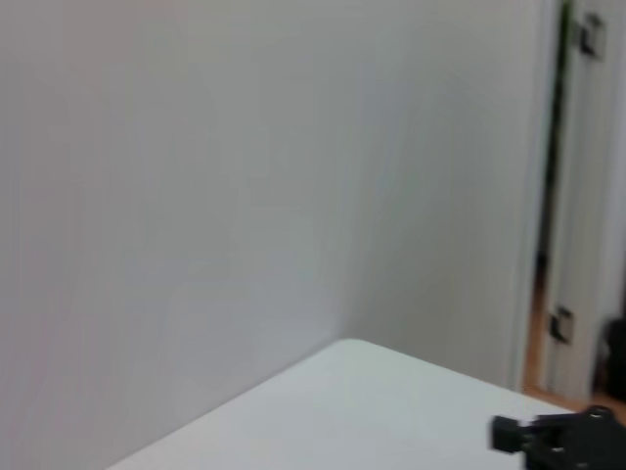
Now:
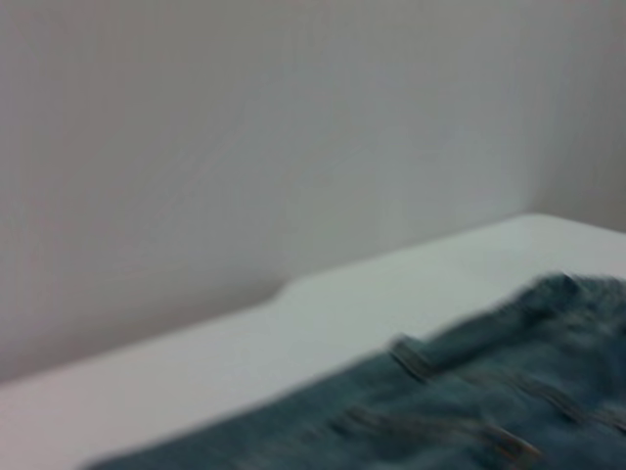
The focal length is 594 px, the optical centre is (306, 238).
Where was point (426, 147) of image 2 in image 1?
[224, 314]
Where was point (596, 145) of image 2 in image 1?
[407, 255]
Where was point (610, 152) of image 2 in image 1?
[423, 256]
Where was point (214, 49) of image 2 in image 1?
out of view
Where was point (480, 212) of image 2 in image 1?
[296, 352]
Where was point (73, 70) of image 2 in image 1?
out of view
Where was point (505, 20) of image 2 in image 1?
[292, 176]
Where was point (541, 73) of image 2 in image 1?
[339, 211]
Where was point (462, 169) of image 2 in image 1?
[268, 321]
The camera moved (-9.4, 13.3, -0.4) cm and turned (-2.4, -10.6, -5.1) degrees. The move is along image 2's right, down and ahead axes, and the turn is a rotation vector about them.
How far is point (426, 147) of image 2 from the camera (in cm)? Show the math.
Same point in image 1: (224, 314)
Lens distortion: small
Corrected for the turn = (224, 314) rotated by (2.4, 10.6, 5.1) degrees = (329, 286)
Shift in y = 286 - 147 = 139 px
Pixels from centre = 286 - 238 = 48 px
Depth = (focal length × move down - pixels from centre × move ahead) / shift = (594 × 13.3 - 48 × (-0.4)) / 139 = (7900.2 - (-19.2)) / 139 = 7919.4 / 139 = 57.0 cm
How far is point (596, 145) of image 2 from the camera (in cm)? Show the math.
Same point in image 1: (407, 255)
Lens distortion: small
Corrected for the turn = (407, 255) rotated by (2.4, 10.6, 5.1) degrees = (524, 245)
Shift in y = 245 - 145 = 100 px
Pixels from centre = 245 - 238 = 7 px
Depth = (focal length × move down - pixels from centre × move ahead) / shift = (594 × 13.3 - 7 × (-0.4)) / 100 = (7900.2 - (-2.8)) / 100 = 7903 / 100 = 79.0 cm
